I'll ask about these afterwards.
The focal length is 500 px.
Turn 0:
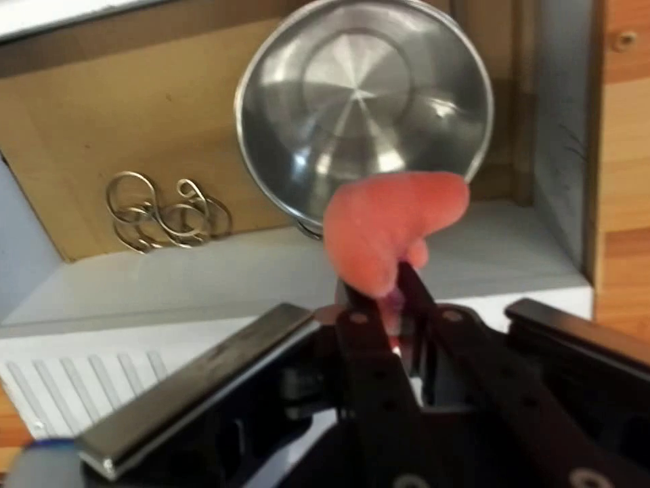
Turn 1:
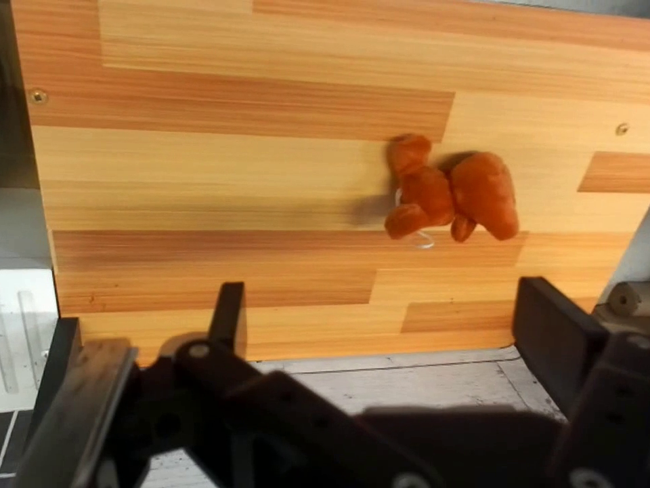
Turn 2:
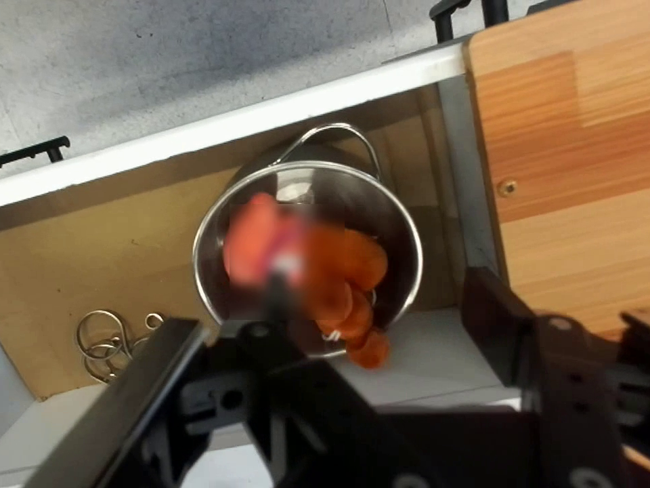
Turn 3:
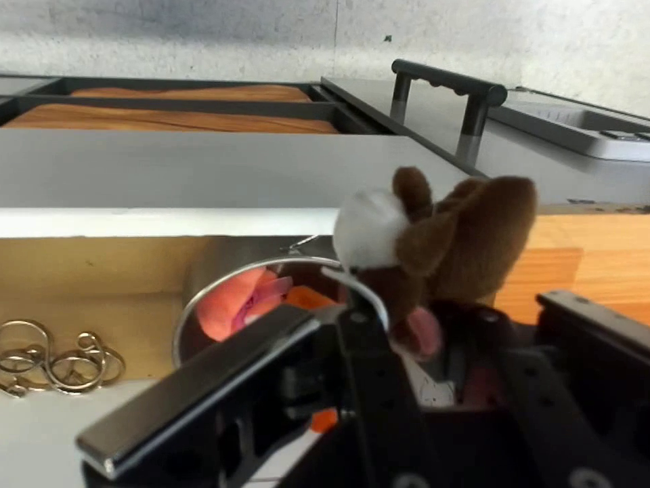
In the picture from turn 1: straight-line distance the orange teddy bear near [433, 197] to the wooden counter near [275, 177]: 88 mm
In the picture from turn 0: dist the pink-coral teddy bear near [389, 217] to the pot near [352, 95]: 128 mm
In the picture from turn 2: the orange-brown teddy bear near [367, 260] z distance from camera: 266 mm
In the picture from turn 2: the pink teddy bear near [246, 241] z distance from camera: 272 mm
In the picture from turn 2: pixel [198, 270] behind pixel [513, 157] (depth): 60 mm
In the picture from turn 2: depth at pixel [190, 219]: 307 mm
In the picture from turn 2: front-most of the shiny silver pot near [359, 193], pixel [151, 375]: pixel [151, 375]
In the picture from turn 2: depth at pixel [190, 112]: 747 mm
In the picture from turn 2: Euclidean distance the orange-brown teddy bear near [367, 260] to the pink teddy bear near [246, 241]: 67 mm
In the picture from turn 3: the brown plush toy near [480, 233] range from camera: 136 mm
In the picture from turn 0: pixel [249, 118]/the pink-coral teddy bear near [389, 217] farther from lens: pixel [249, 118]
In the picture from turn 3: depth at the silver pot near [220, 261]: 246 mm
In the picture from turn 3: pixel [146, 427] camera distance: 86 mm
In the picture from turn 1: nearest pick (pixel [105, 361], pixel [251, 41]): pixel [105, 361]
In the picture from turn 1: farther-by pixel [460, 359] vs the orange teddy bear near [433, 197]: 107 mm
